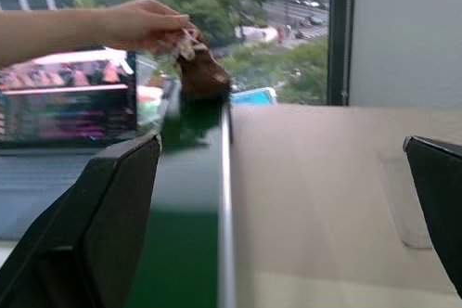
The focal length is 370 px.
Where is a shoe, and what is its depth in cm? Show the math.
Position in the image: (205, 80)
Edges: (192, 29), (209, 98)
Span in pixels = √((209 − 192)² + (98 − 29)²) = 71 px
Physical span ≈ 10.8 cm
Distance = focal length × physical span ÷ span in pixels = 370 × 10.8 ÷ 71 = 56.3 cm
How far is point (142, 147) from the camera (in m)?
0.090
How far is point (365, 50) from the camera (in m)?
0.862
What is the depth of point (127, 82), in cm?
67.4
